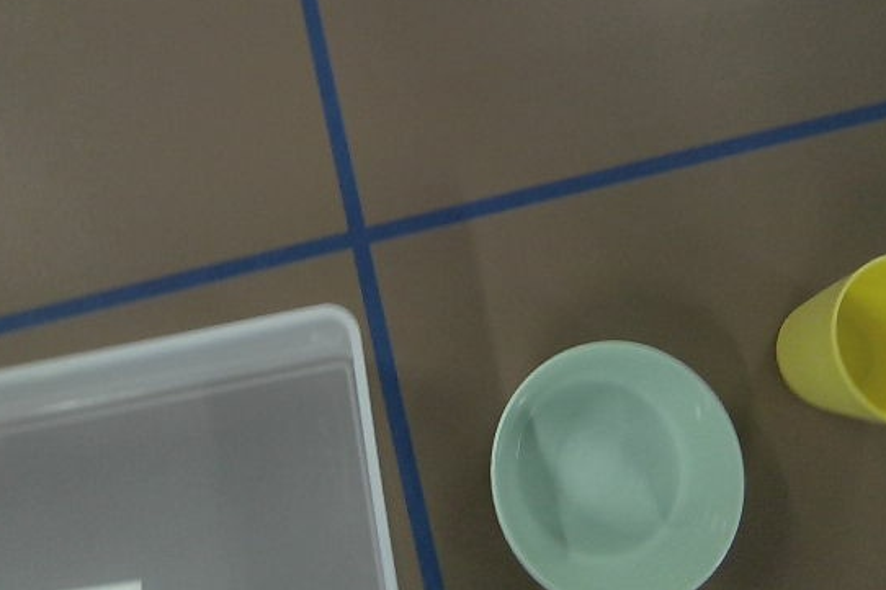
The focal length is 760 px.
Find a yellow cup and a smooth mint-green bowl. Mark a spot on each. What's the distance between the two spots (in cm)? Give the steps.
Yellow cup: pixel (860, 350), depth ≈ 40.6 cm
Smooth mint-green bowl: pixel (617, 461), depth ≈ 40.0 cm
Offset across the image ≈ 14.4 cm
Depth offset = 40.6 - 40.0 = 0.6 cm
Total distance = √(offset across the image² + depth offset²) = √(14.4² + 0.6²) = 14.4 cm
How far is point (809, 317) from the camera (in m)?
0.384
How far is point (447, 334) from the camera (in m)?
0.438
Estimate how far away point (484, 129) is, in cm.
47.2
